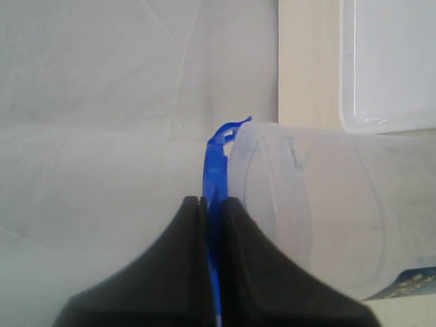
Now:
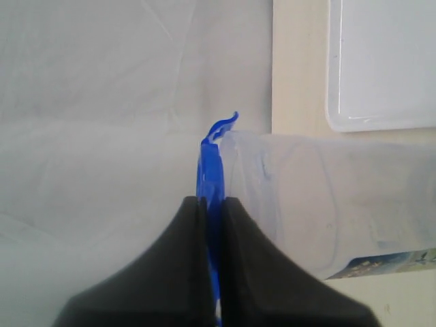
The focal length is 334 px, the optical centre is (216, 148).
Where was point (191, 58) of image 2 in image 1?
[194, 62]
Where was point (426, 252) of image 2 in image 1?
out of view
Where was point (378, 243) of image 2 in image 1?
[431, 251]
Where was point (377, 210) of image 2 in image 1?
[429, 212]
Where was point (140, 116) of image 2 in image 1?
[141, 121]
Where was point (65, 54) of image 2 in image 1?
[64, 58]
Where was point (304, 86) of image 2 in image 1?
[314, 89]
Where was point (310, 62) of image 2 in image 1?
[321, 64]
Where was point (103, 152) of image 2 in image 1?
[102, 160]
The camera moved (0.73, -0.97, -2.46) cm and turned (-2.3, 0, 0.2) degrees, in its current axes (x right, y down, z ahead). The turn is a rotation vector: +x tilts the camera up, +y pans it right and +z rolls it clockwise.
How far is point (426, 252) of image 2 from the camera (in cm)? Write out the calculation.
In image 1: out of view, so can't triangulate
Depth by eye ≈ 15.7 cm
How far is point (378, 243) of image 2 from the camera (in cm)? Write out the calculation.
In image 1: (431, 251)
Lens distortion: small
Corrected for the turn = (431, 251) rotated by (2.3, 0, -0.2) degrees = (429, 236)
Shift in x = 429 - 378 = 51 px
Pixels from centre = 429 - 216 = 213 px
Depth = (focal length * move right - pixels from centre * move ahead) / shift = (334 * 0.73 - 213 * (-2.46)) / 51 = (243.82 - (-523.98)) / 51 = 767.8 / 51 = 15.1 cm
